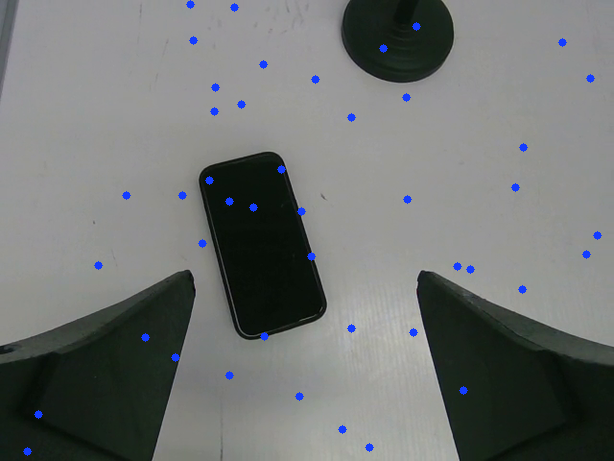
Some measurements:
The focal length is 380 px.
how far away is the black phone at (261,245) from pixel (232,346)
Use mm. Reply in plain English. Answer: 84 mm or so.
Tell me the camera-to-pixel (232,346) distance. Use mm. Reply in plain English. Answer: 301 mm, roughly.
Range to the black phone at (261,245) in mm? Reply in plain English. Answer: About 310 mm.
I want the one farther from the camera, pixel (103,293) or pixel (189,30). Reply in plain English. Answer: pixel (189,30)
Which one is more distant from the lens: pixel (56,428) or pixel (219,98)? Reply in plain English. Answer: Pixel (219,98) is the more distant one.
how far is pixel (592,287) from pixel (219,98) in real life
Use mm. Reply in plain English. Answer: approx 378 mm
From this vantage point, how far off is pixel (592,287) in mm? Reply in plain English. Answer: 330 mm or so.
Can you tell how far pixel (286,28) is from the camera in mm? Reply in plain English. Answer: Maybe 373 mm.
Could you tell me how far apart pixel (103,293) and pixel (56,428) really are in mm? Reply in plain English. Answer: Straight line: 264 mm.
